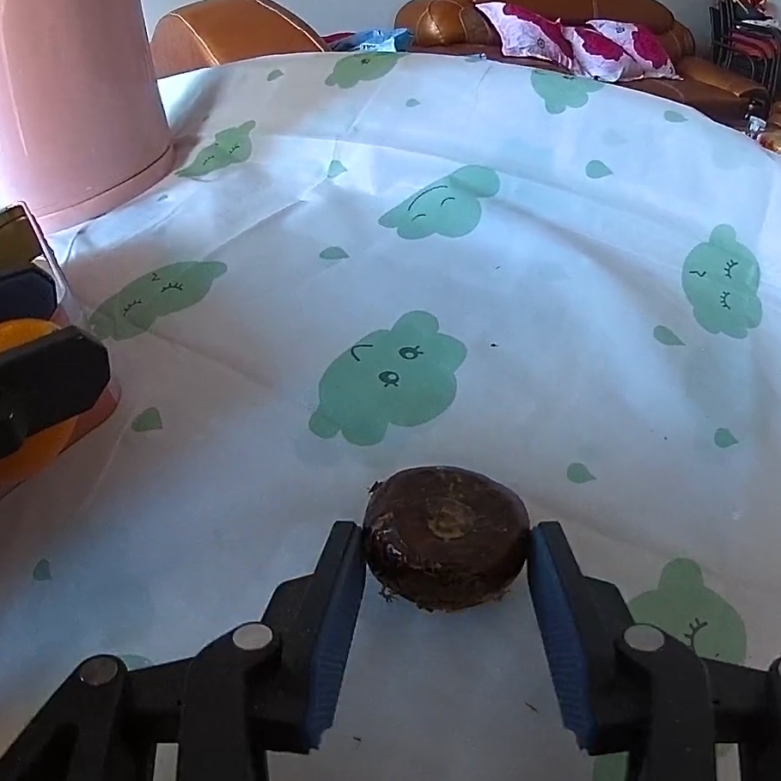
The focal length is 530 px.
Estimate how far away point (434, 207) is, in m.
0.255
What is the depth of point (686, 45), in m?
2.570
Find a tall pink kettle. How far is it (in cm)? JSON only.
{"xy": [76, 159], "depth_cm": 24.3}
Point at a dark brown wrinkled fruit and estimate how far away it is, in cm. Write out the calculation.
Position in the image: (448, 535)
Endpoints: (365, 538), (529, 538)
Apparent span = 529 − 365 = 164 px
True span ≈ 3.6 cm
Distance = focal length × true span ÷ apparent span = 530 × 3.6 ÷ 164 = 11.6 cm
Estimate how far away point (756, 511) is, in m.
0.143
